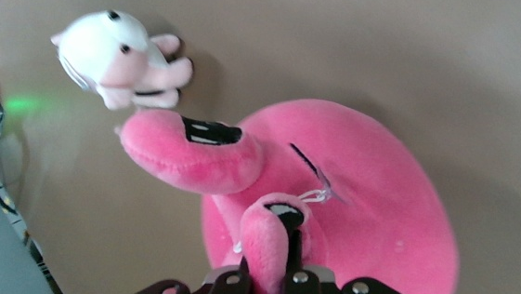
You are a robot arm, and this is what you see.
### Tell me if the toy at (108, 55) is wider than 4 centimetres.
yes

